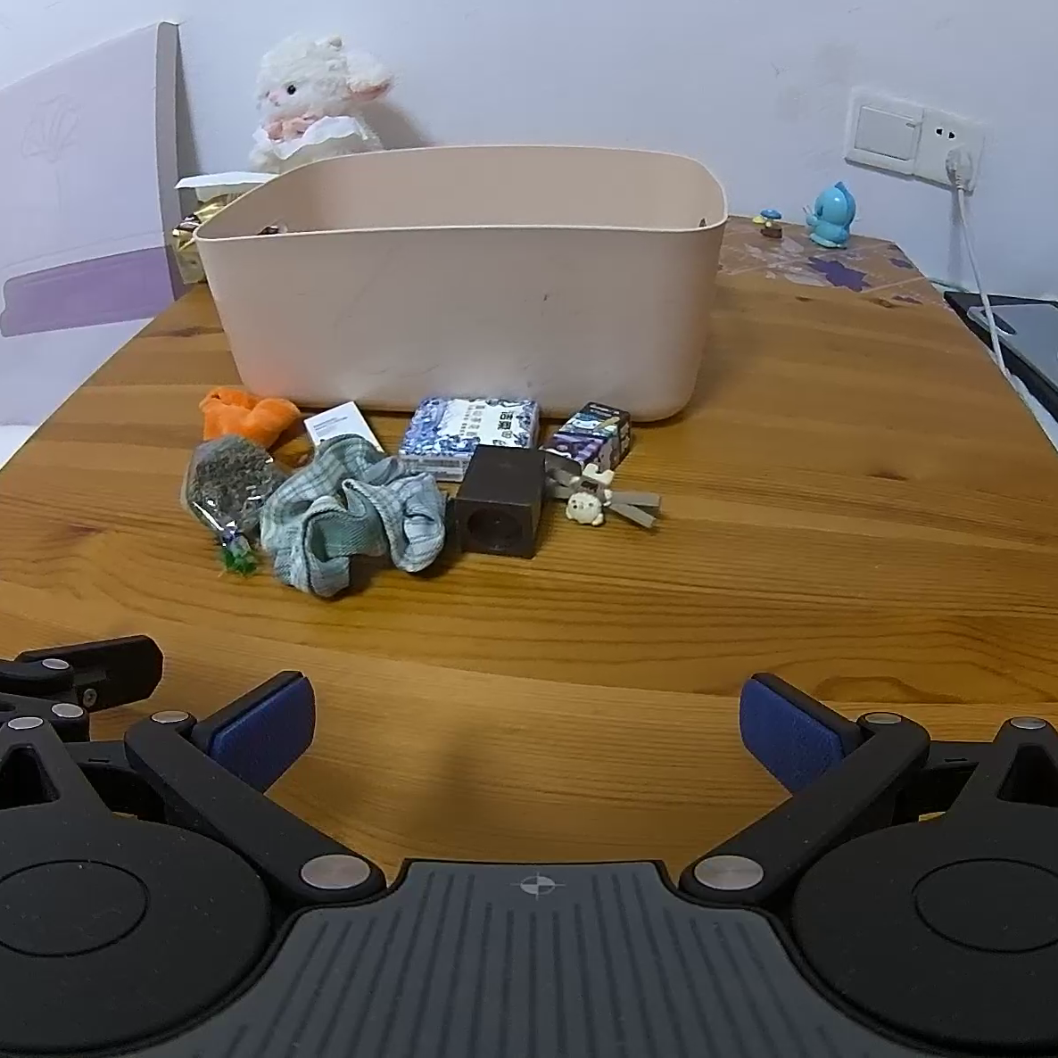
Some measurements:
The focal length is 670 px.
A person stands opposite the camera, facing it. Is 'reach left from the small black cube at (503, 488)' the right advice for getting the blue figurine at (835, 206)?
yes

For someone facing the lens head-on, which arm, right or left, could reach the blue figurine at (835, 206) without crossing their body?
left

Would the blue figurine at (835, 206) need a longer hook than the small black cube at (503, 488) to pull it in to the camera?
yes

